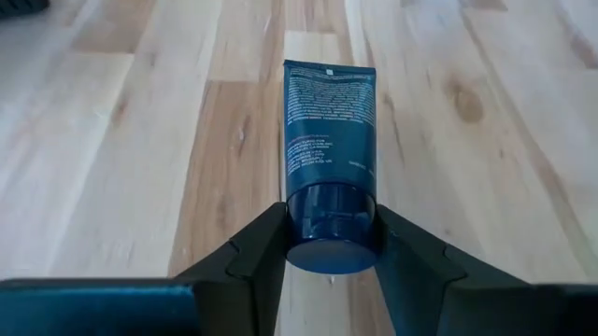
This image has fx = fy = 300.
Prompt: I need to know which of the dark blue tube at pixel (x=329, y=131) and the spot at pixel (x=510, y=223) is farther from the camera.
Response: the spot at pixel (x=510, y=223)

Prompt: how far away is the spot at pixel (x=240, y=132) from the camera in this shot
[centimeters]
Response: 15.4 cm

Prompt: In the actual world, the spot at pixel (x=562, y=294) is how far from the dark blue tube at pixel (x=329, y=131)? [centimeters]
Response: 8.1 cm

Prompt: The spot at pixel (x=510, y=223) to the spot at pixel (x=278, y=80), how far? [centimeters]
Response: 14.0 cm

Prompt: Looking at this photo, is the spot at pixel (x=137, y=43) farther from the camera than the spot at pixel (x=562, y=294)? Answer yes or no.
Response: yes

